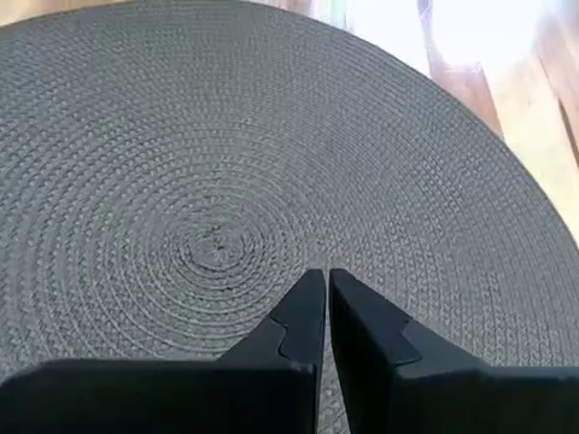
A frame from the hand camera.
In the comparison between the point at 19,316 and the point at 548,65, the closer to the camera is the point at 19,316.
In this image, the depth of the point at 357,97 is roughly 240 millimetres.
The distance from the camera to the point at 16,227 comes out to 159 millimetres.
